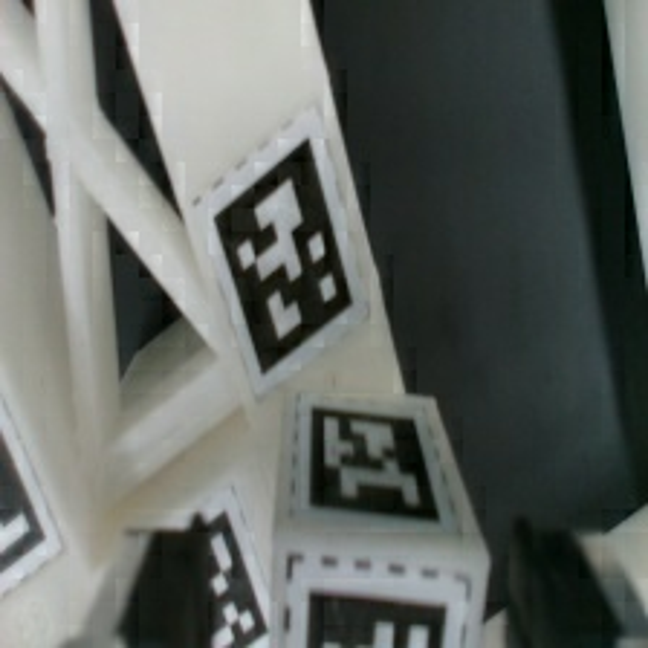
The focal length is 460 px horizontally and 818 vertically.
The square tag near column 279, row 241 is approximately 25 millimeters in width.
